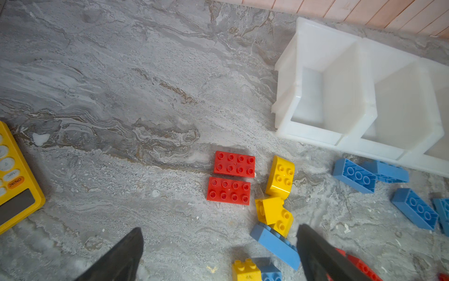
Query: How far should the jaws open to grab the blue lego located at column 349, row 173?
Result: Roughly 4.0 cm
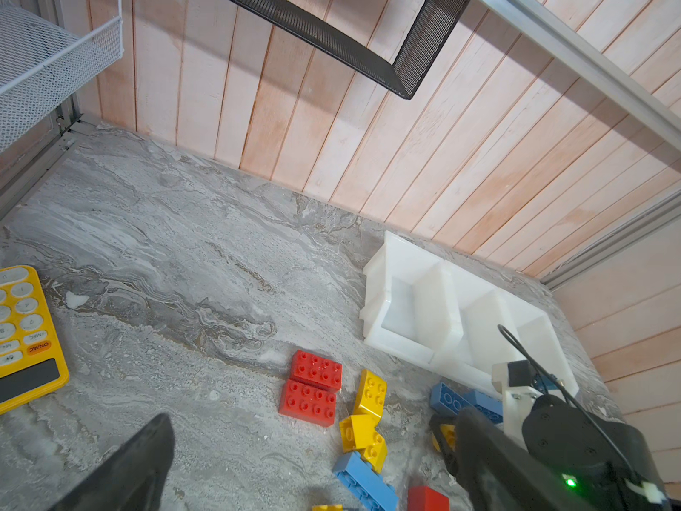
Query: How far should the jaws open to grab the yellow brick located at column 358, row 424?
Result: Roughly 3.9 cm
